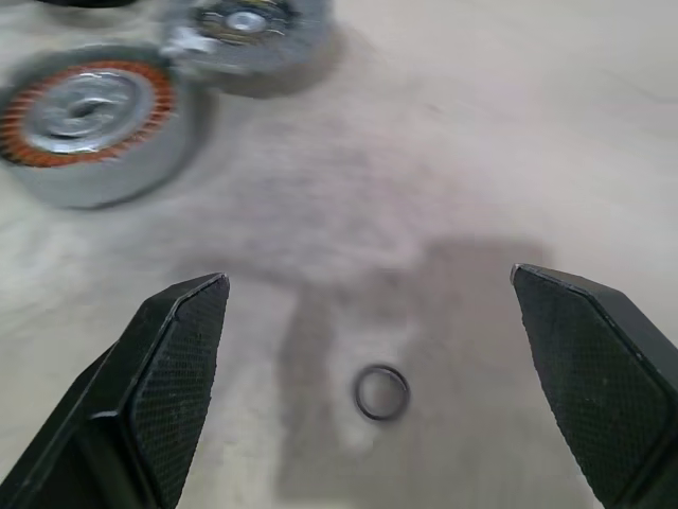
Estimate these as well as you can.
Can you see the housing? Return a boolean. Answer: True
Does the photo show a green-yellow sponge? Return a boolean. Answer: False
